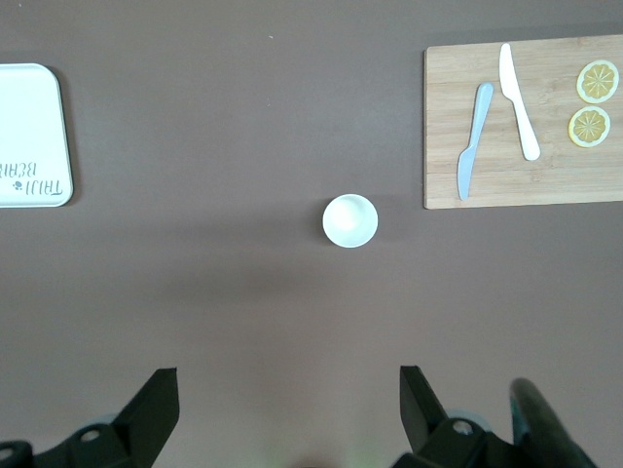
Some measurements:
Q: Range to the spot at [236, 91]?
A) 277 cm
B) 27 cm
C) 127 cm
D) 58 cm
A: D
Q: For this image, determine the depth of the spot at [342, 211].
A) 60 cm
B) 41 cm
C) 29 cm
D) 87 cm
A: A
Q: Please tell me the depth of the spot at [589, 157] as seen from the camera.
A) 27 cm
B) 122 cm
C) 57 cm
D) 13 cm
A: C
Q: What's the depth to the spot at [194, 150]?
A) 60 cm
B) 31 cm
C) 116 cm
A: A
Q: the depth at the spot at [219, 129]?
A) 83 cm
B) 59 cm
A: B
Q: How far off is the spot at [443, 53] from whoever took this picture?
A) 344 cm
B) 101 cm
C) 55 cm
D) 186 cm
A: C
Q: What's the distance to the spot at [323, 93] from the camera position?
A) 36 cm
B) 58 cm
A: B
